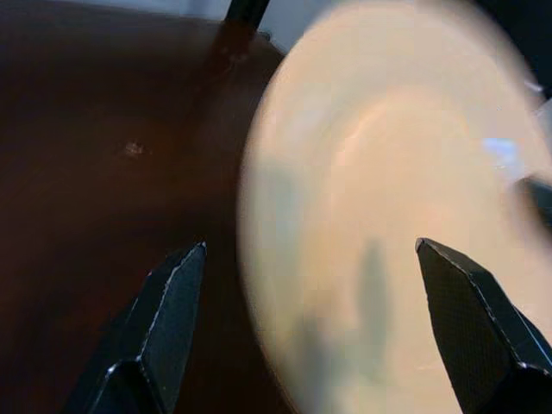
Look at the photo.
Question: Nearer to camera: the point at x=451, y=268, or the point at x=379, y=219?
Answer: the point at x=451, y=268

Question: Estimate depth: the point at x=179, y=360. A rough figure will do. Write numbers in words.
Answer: eighty-two millimetres

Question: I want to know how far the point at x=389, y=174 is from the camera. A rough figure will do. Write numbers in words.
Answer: one hundred forty-eight millimetres

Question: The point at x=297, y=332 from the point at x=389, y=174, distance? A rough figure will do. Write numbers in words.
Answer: seventy-nine millimetres

